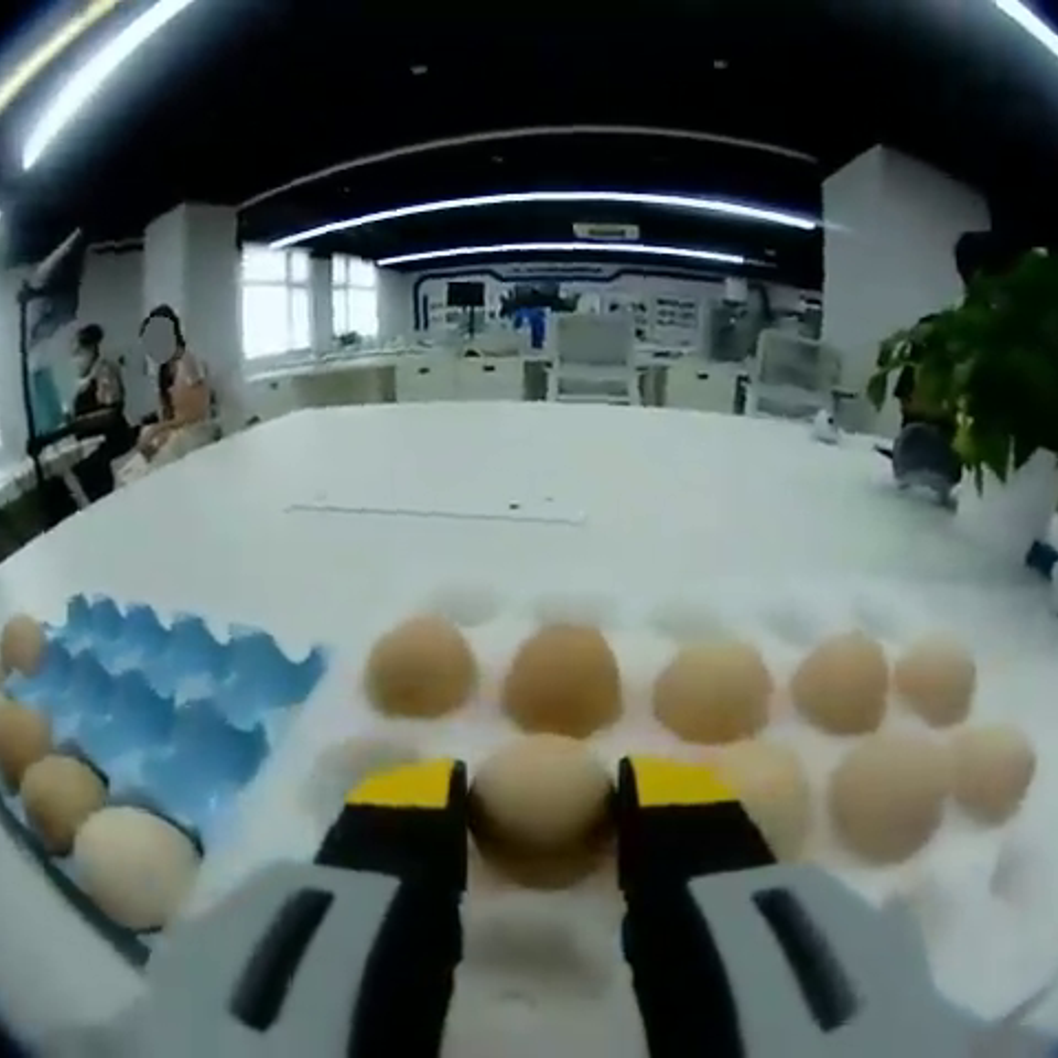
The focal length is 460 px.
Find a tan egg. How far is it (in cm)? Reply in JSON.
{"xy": [565, 673], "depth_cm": 14.7}
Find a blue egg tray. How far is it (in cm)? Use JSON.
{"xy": [173, 706], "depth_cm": 13.7}
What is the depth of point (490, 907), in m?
0.086
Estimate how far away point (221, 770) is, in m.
0.124
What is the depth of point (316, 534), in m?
0.349
